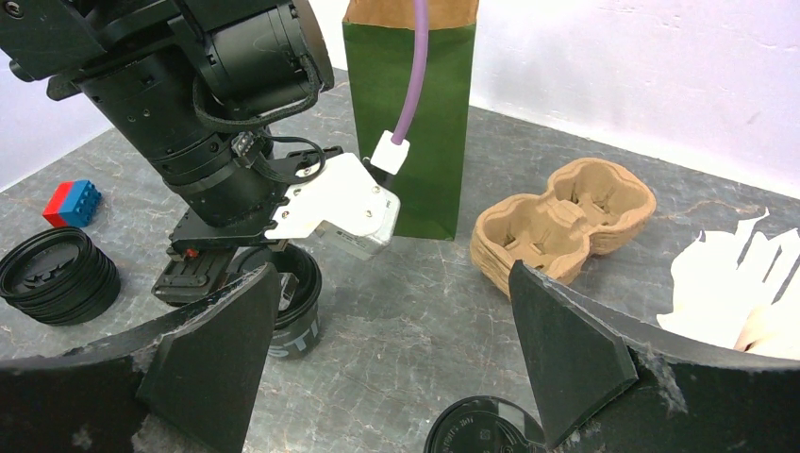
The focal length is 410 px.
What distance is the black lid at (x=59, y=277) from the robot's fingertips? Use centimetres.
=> 43.0 cm
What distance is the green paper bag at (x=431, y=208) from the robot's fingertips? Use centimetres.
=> 33.5 cm
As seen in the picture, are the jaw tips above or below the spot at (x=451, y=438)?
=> above
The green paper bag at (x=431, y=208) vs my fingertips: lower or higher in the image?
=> higher
